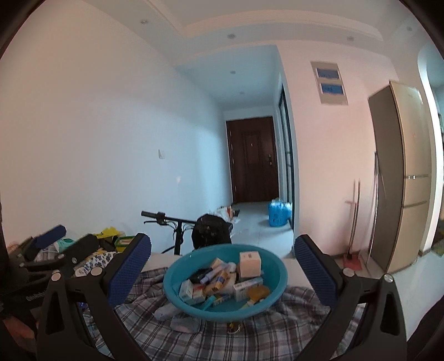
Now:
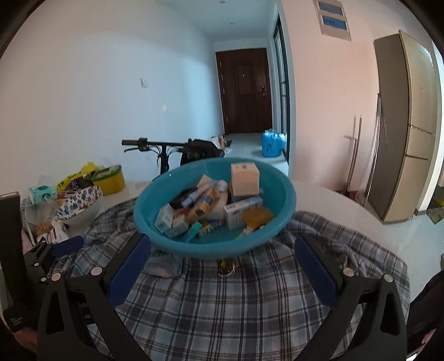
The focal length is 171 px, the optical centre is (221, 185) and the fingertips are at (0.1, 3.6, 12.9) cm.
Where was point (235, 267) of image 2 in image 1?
[240, 327]
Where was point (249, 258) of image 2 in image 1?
[250, 321]
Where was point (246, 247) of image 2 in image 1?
[249, 314]
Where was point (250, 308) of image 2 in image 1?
[249, 354]
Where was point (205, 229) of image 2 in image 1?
[218, 300]
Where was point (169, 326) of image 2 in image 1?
out of view
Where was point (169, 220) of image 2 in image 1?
[190, 292]
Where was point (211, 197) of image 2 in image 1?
[223, 277]
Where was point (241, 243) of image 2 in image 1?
[244, 311]
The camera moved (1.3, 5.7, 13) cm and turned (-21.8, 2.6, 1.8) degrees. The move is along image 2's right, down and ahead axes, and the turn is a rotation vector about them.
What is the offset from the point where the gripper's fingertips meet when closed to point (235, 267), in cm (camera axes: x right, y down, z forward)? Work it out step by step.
Match in image 1: (240, 327)
Lens distortion: too large to triangulate
Depth ≈ 27.6 cm
Right of the camera ≈ 2.6 cm
Down from the camera ≈ 14.3 cm
From the fingertips = (right, down, depth) - fingertips = (2.6, 14.3, 27.6) - (0.1, 3.6, 12.9) = (2.5, 10.7, 14.7) cm
Between the fingers? no
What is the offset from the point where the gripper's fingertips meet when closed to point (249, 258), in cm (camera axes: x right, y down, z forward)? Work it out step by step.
Match in image 1: (250, 321)
Lens distortion: too large to triangulate
Depth ≈ 29.4 cm
Right of the camera ≈ 5.2 cm
Down from the camera ≈ 13.4 cm
From the fingertips = (right, down, depth) - fingertips = (5.2, 13.4, 29.4) - (0.1, 3.6, 12.9) = (5.1, 9.8, 16.5) cm
Between the fingers? no
